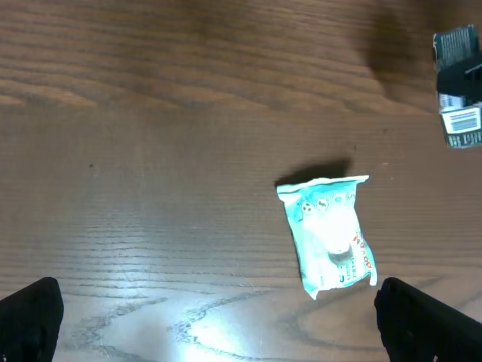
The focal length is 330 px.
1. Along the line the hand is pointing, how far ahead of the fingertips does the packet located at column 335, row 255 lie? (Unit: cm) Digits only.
18.4
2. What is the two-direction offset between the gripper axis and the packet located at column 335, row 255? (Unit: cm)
right 11.7, down 13.4
